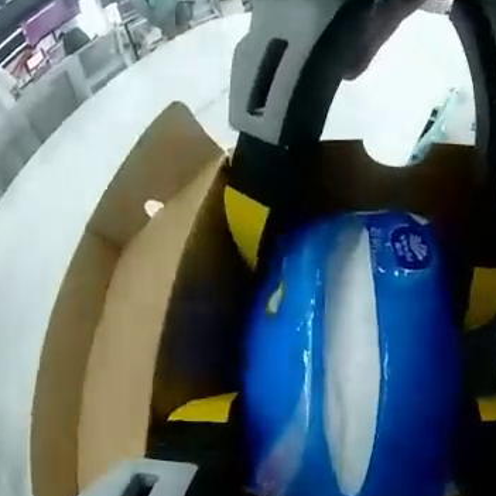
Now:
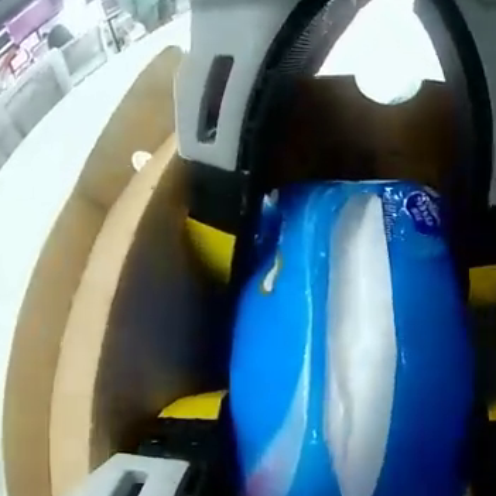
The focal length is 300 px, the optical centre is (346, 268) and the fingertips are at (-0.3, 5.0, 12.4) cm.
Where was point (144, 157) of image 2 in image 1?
[157, 206]
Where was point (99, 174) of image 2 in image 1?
[114, 211]
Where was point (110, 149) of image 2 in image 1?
[126, 186]
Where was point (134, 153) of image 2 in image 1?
[147, 201]
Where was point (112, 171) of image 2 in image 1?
[126, 210]
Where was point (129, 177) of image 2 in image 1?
[145, 220]
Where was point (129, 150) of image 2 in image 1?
[144, 192]
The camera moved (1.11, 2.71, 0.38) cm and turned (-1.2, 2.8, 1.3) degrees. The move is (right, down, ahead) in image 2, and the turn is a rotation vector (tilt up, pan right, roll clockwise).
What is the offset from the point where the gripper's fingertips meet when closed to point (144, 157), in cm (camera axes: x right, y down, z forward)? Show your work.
Same point in image 1: (157, 206)
Lens distortion: too large to triangulate
Depth by eye ≈ 13.8 cm
Right of the camera ≈ -11.8 cm
Down from the camera ≈ -6.5 cm
Offset = (right, down, depth) − fingertips = (-11.8, -6.5, 13.8) − (-0.3, 5.0, 12.4) = (-11.5, -11.5, 1.4) cm
Between the fingers? no
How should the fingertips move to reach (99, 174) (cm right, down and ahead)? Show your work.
Same point in image 1: (114, 211)
Lens distortion: too large to triangulate
Depth by eye ≈ 14.7 cm
Right of the camera ≈ -17.1 cm
Down from the camera ≈ -6.5 cm
Offset = (right, down, depth) − fingertips = (-17.1, -6.5, 14.7) − (-0.3, 5.0, 12.4) = (-16.8, -11.5, 2.3) cm
Between the fingers? no
